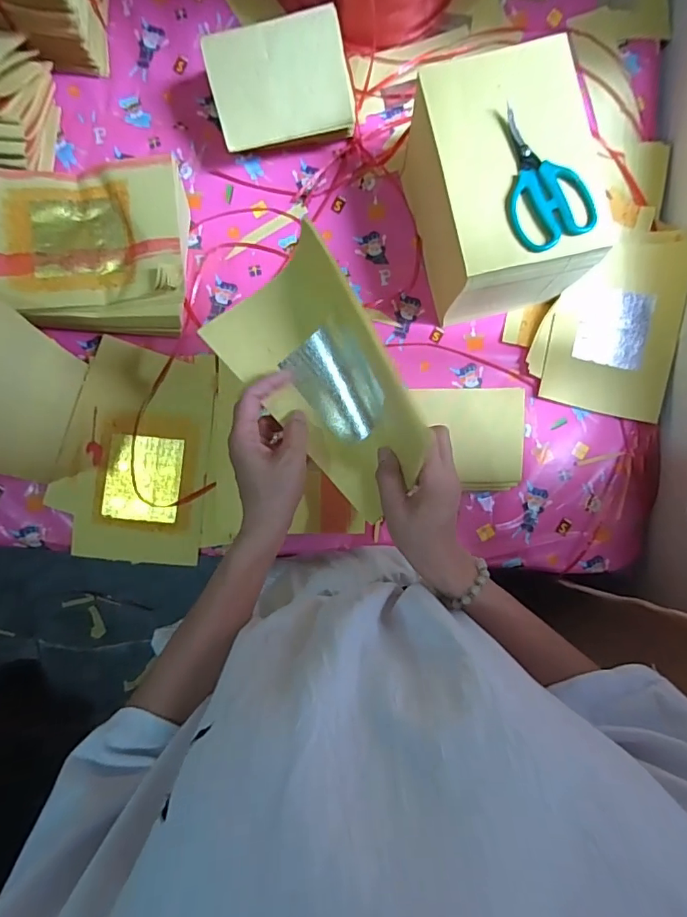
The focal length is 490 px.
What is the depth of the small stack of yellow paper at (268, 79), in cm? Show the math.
Edges: (211, 94), (347, 67)
Actual size ≈ 17.2 cm
Apparent size = √((347 − 211)² + (94 − 67)²) = 139 px
Depth = focal length × actual size / apparent size = 490 × 17.2 / 139 = 60.6 cm
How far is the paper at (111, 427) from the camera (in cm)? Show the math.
Edges: (128, 343), (128, 562)
Actual size ≈ 28.2 cm
Apparent size = 562 − 343 = 219 px
Depth = focal length × actual size / apparent size = 490 × 28.2 / 219 = 63.1 cm
